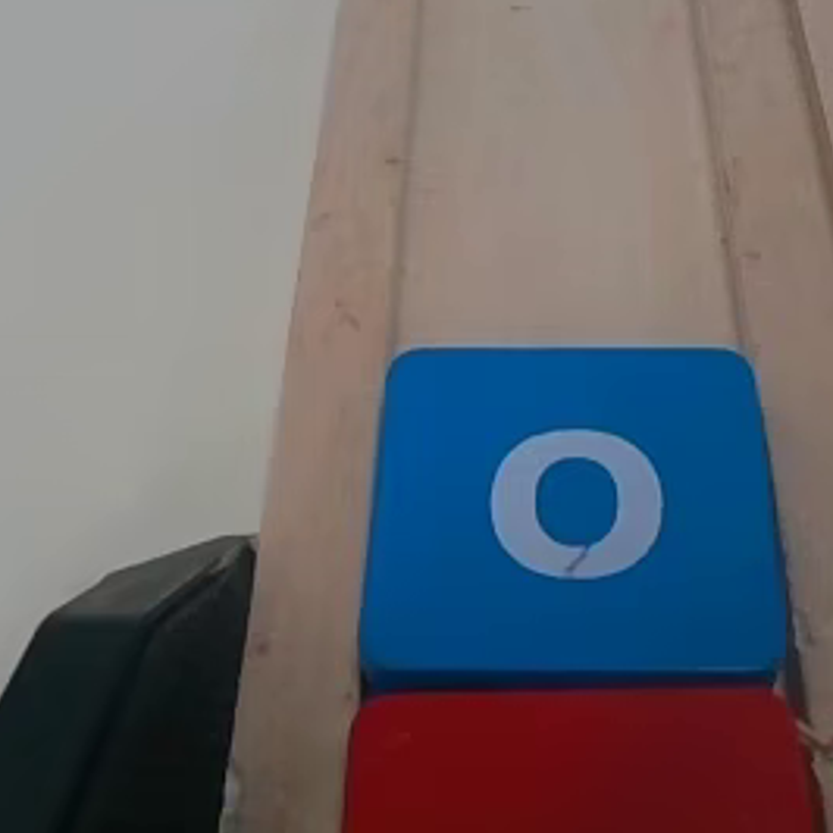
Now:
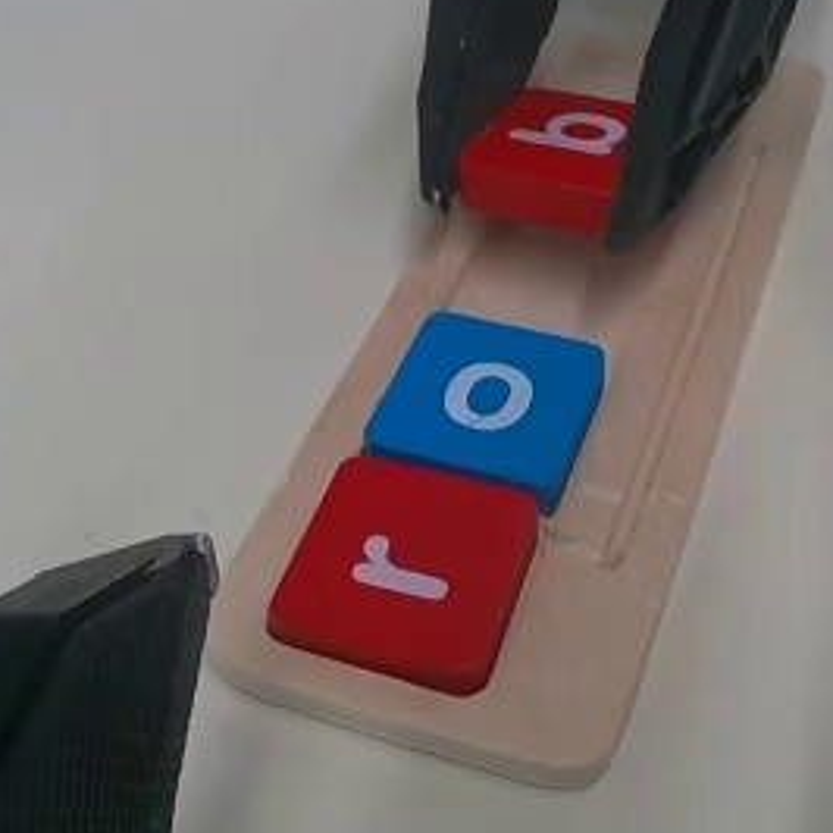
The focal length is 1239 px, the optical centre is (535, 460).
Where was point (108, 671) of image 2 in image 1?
on the gripper
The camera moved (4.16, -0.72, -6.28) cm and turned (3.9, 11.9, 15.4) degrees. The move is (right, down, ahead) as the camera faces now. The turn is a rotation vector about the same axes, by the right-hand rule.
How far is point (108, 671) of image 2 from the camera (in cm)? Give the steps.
Same point in image 1: it moves with the camera, so can't triangulate
Depth by eye ≈ 8.2 cm
